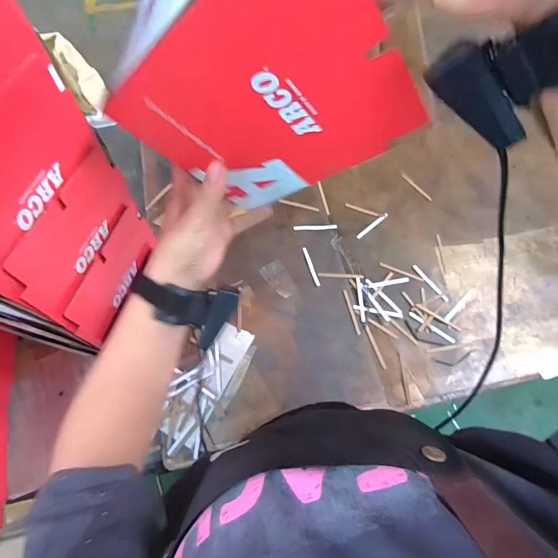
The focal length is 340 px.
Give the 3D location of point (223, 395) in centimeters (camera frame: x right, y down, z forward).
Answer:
(-10.0, 20.9, 61.0)

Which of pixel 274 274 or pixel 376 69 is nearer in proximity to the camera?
pixel 376 69

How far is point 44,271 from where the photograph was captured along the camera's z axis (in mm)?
329

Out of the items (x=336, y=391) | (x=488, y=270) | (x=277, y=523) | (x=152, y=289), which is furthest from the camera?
(x=488, y=270)

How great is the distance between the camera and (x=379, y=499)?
8.49 inches

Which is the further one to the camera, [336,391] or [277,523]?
[336,391]

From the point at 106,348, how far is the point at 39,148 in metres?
0.182

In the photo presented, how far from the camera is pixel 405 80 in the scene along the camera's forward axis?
23.2 cm

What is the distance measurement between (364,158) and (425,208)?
1.818 ft

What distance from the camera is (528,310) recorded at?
2.164ft

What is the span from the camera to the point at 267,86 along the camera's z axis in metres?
0.245

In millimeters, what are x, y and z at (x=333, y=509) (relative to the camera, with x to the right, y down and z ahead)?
(34, 145, 214)

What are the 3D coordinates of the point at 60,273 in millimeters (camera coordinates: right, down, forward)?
(-224, -6, 350)

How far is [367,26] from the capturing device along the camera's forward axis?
0.203m

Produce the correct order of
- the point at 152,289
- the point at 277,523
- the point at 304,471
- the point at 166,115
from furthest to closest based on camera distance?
1. the point at 152,289
2. the point at 166,115
3. the point at 304,471
4. the point at 277,523

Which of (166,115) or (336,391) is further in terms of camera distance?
(336,391)

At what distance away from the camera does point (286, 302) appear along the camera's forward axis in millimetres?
693

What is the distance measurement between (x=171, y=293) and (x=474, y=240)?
71.2cm

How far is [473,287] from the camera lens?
69.3cm

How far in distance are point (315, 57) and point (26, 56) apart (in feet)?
0.700

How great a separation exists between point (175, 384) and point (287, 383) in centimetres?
20.3

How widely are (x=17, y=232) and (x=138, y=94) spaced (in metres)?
0.156

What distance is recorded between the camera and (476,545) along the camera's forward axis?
0.185 m
